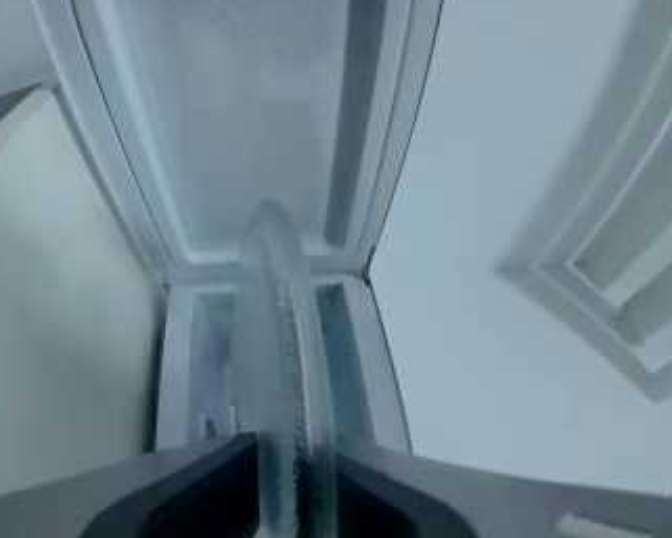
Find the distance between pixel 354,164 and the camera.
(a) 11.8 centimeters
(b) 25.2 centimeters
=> (b) 25.2 centimeters
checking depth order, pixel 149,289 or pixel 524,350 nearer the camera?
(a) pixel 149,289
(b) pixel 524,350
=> (a) pixel 149,289
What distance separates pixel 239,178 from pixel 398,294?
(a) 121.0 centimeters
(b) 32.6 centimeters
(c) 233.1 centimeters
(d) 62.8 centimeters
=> (d) 62.8 centimeters
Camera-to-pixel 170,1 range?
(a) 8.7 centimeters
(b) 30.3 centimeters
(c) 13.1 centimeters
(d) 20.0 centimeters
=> (c) 13.1 centimeters
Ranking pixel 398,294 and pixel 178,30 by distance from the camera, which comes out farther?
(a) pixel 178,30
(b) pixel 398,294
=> (b) pixel 398,294
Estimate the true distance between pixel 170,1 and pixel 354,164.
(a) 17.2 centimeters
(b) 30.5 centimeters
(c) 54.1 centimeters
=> (a) 17.2 centimeters
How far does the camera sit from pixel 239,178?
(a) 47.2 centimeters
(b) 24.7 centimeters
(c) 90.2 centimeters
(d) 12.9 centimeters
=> (b) 24.7 centimeters
